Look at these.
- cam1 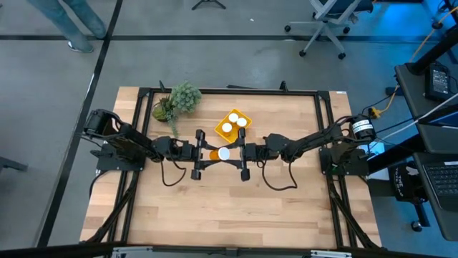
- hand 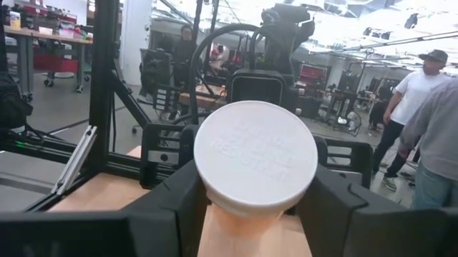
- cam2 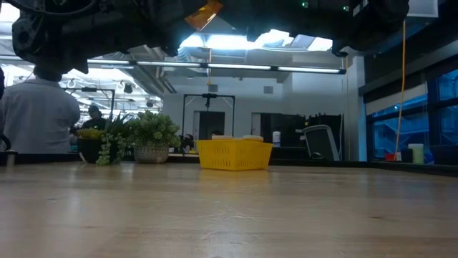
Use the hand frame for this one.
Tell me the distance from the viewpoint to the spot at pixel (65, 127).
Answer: Roughly 8.2 ft.
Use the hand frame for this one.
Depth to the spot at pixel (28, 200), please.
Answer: Looks like 1.3 ft.
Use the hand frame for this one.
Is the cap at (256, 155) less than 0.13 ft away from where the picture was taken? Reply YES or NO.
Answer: NO.
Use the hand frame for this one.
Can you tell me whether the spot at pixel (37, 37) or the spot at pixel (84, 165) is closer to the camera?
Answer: Going with the spot at pixel (84, 165).
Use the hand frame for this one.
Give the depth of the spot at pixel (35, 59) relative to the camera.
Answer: 10.6 ft, roughly.
